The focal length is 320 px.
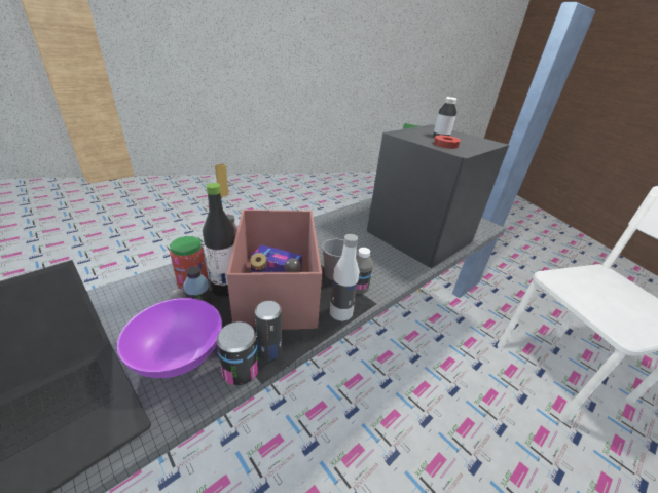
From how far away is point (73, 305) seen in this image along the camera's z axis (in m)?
0.634

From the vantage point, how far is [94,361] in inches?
25.79

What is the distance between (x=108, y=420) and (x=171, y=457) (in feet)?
2.305

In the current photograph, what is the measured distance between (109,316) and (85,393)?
0.217 metres

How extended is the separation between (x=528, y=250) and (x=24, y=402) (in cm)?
281.9

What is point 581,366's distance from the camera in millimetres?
1567

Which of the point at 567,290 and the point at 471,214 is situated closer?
the point at 471,214

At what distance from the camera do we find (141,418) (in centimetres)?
56.8

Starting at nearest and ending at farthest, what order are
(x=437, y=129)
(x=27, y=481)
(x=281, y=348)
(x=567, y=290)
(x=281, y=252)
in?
1. (x=27, y=481)
2. (x=281, y=348)
3. (x=281, y=252)
4. (x=437, y=129)
5. (x=567, y=290)

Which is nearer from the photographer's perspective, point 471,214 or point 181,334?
point 181,334

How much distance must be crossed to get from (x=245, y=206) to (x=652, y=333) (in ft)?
8.208

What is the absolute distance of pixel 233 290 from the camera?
0.694 metres

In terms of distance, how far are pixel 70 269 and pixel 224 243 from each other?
0.297 metres

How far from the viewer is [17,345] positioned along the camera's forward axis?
0.585 meters

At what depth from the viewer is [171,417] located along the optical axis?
585mm

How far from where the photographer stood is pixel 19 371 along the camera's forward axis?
589mm

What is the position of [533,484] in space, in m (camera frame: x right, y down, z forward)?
(0.711, 0.829, 1.118)

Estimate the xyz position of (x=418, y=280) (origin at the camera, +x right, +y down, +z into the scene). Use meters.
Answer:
(0.275, 0.105, 0.981)

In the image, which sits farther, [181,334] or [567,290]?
[567,290]

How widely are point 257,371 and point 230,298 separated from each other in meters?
0.165

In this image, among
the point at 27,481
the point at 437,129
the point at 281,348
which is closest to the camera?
the point at 27,481

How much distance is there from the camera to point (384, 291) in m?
0.928

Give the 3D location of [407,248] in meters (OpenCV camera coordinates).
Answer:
(0.266, 0.005, 1.085)
